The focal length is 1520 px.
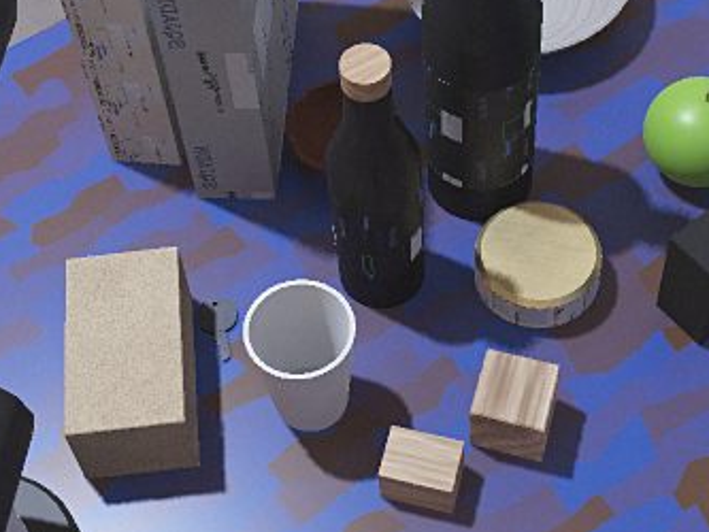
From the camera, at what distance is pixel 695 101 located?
104.1 centimetres

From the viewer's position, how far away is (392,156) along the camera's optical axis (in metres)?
0.921

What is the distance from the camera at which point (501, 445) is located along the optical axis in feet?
3.226

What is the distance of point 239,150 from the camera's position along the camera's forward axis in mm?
1054

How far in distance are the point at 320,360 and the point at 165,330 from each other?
110 mm

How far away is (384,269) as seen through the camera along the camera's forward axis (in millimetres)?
1008

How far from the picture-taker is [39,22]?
241.6cm

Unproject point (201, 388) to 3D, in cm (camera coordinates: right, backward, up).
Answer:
(-10.3, -102.8, -8.2)

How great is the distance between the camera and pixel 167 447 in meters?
0.970

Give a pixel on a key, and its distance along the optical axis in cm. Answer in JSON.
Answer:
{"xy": [218, 322], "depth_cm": 105.0}

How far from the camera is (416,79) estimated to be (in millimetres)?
1155

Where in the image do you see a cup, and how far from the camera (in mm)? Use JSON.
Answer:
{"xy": [301, 345], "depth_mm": 1008}

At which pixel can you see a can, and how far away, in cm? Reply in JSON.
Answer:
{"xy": [537, 264], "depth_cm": 102.3}

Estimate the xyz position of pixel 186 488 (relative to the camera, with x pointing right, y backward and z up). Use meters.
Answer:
(-0.109, -0.991, -0.143)

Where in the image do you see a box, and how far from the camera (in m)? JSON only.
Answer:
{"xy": [130, 364], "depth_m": 0.964}
